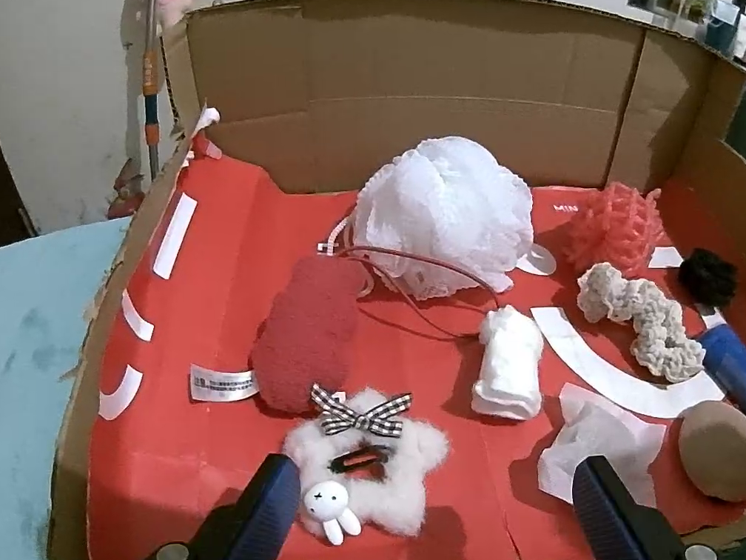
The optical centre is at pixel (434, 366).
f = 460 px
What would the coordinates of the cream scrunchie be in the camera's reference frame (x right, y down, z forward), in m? (0.106, -0.015, 0.211)
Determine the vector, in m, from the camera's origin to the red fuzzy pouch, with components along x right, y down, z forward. (-0.052, -0.003, 0.182)
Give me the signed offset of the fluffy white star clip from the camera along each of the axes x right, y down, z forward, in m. (-0.026, 0.045, 0.166)
